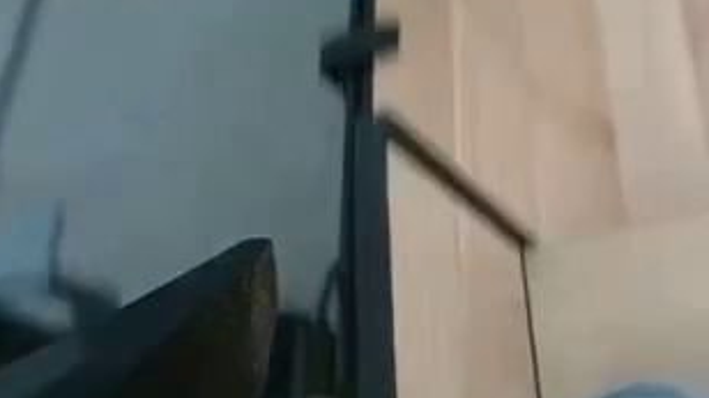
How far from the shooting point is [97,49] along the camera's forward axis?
2.18m

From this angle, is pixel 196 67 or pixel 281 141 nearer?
pixel 281 141

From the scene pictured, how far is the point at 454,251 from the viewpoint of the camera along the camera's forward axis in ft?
1.32

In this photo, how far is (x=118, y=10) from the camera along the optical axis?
219.9 cm

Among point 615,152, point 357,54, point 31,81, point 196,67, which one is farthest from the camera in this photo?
point 31,81

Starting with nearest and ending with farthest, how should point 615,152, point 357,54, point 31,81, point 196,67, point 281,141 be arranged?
point 615,152, point 357,54, point 281,141, point 196,67, point 31,81

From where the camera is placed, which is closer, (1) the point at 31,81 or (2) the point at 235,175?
(2) the point at 235,175

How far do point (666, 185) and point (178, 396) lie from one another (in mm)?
322

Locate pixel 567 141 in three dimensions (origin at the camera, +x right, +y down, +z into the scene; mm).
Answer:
(115, -31, 391)

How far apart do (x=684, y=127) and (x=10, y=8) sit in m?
2.60

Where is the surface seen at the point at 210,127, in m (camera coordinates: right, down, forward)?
(-0.332, -0.170, 1.802)

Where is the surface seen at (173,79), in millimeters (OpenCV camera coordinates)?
(-451, -306, 1944)

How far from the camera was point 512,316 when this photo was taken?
1.220 ft

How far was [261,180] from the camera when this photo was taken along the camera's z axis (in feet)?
5.43

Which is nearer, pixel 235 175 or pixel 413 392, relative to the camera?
pixel 413 392

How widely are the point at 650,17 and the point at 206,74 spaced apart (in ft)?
5.24

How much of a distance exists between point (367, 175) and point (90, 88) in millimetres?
2026

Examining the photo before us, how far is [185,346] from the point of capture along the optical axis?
0.08m

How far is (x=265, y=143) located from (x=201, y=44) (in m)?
0.42

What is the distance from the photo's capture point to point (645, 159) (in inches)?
14.28

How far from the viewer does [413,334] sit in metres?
0.40

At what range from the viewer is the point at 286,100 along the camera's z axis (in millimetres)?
1703

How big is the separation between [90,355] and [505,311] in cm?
32.0
